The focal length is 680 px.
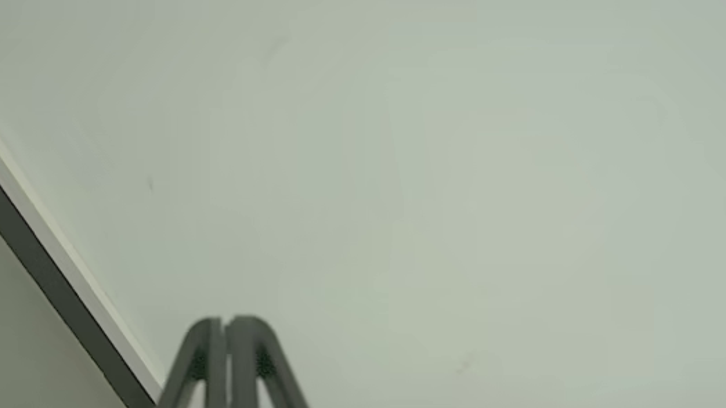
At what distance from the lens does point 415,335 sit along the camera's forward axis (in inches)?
31.44

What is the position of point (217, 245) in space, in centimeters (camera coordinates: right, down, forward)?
(-15.9, 4.5, 73.3)

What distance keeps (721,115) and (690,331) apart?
249mm

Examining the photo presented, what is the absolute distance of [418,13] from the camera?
622 millimetres

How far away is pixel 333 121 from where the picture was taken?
0.667m

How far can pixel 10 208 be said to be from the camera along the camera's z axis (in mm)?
693

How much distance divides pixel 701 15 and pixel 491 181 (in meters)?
0.211

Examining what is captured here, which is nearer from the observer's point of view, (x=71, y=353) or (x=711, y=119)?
(x=711, y=119)

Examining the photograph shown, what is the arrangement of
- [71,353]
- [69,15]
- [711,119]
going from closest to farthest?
[69,15] < [711,119] < [71,353]

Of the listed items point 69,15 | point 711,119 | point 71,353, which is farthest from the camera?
point 71,353

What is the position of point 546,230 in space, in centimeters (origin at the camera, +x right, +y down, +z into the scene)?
(18.0, 2.9, 73.3)

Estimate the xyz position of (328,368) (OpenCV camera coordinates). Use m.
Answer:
(-0.041, 0.203, 0.825)

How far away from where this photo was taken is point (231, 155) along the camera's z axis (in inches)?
26.74

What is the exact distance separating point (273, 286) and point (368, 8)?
0.315 m

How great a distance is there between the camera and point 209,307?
2.534 feet

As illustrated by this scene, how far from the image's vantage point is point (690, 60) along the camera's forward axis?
0.652 m

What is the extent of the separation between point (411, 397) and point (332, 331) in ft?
0.467

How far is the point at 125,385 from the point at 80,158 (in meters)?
0.329

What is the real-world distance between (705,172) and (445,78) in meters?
0.260

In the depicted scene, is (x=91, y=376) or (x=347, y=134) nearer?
(x=347, y=134)

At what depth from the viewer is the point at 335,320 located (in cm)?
78.7

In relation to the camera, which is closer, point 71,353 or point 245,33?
point 245,33

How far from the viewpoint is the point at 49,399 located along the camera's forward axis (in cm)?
70.9
